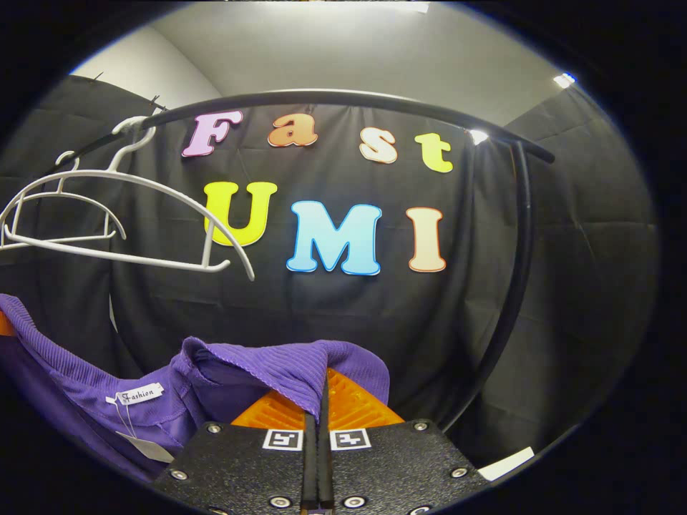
Which has the larger depth value, point (x=187, y=303) or point (x=451, y=315)? Answer: Point (x=451, y=315).
Tell me if point (x=455, y=172) is farther away than point (x=176, y=179). Yes or no? Answer: Yes.
Under 200 cm from the camera, point (x=395, y=220)? Yes or no? Answer: Yes.
